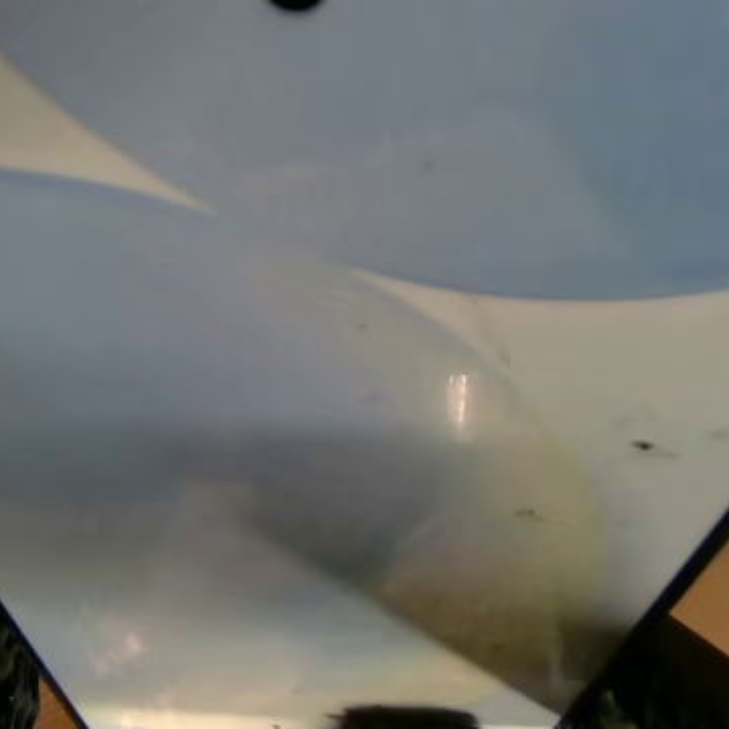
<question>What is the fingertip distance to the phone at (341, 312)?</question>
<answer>2.3 in from the fingertips.</answer>
